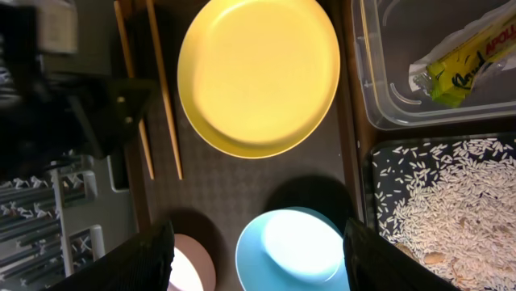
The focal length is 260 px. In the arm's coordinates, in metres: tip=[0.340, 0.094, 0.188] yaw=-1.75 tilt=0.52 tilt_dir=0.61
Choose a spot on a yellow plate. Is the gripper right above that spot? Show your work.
Yellow plate: at (259, 65)
Where the gripper would land: (325, 166)
Offset right in the image: about -0.074 m
Offset up in the image: about 0.107 m
Image right, in the arm's axes = (cos(yaw), sin(yaw)) = (cos(-1.75), sin(-1.75)) = (-0.178, -0.984)
Image up, in the arm's axes = (-sin(yaw), cos(yaw)) = (0.984, -0.178)
Move = offset right * image right + offset up * image up = -0.074 * (-0.178, -0.984) + 0.107 * (0.984, -0.178) = (0.118, 0.054) m
Target = tip + move = (0.340, 0.094) + (0.118, 0.054) = (0.458, 0.148) m
Length of the move = sqrt(0.118^2 + 0.054^2) = 0.130 m
Lined up (within 0.02 m)? 0.130 >= 0.02, so no
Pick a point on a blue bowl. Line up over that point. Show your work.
Blue bowl: at (289, 255)
Where the gripper would land: (325, 166)
Offset right in the image: about -0.038 m
Offset up in the image: about -0.106 m
Image right, in the arm's axes = (cos(yaw), sin(yaw)) = (cos(-1.75), sin(-1.75)) = (-0.178, -0.984)
Image up, in the arm's axes = (-sin(yaw), cos(yaw)) = (0.984, -0.178)
Move = offset right * image right + offset up * image up = -0.038 * (-0.178, -0.984) + (-0.106) * (0.984, -0.178) = (-0.098, 0.056) m
Target = tip + move = (0.340, 0.094) + (-0.098, 0.056) = (0.242, 0.150) m
Length of the move = sqrt((-0.098)^2 + 0.056^2) = 0.113 m
Lined up to begin with (within 0.02 m)? 0.113 >= 0.02, so no
